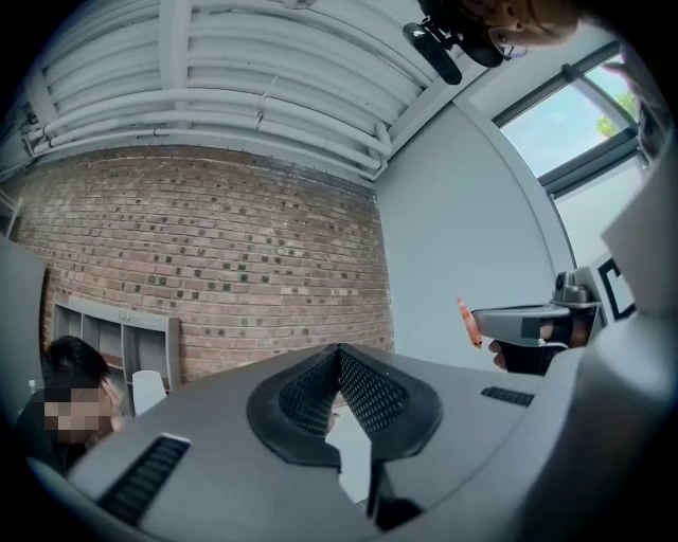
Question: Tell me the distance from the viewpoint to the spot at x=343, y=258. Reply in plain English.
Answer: 112.6 centimetres from the camera.

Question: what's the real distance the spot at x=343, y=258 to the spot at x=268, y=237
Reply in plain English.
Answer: Roughly 52.0 centimetres in a straight line.

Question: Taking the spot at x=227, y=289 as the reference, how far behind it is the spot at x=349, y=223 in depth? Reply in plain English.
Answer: The spot at x=349, y=223 is farther by 50.8 centimetres.

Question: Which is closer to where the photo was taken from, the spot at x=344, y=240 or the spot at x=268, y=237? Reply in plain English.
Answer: The spot at x=268, y=237 is in front.

